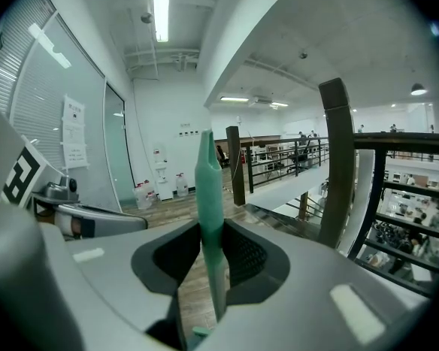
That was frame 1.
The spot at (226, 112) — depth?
About 4.89 metres.
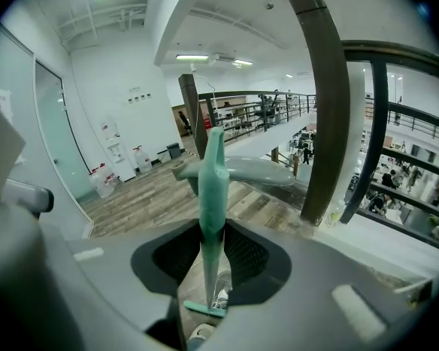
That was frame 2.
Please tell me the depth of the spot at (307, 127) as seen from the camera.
About 5.53 metres.
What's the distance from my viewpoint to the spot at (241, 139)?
About 2.34 metres.
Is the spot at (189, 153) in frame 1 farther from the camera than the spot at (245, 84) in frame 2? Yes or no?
No.
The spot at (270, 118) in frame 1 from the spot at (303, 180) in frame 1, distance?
About 4.80 metres.
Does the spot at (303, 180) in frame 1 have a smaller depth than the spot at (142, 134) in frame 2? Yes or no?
No.
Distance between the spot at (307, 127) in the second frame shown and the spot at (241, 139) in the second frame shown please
About 6.07 metres.
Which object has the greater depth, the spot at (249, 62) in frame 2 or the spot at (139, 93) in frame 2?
The spot at (249, 62) in frame 2.
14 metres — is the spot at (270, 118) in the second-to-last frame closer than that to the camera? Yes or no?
Yes.
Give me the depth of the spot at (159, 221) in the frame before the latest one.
About 1.60 metres.
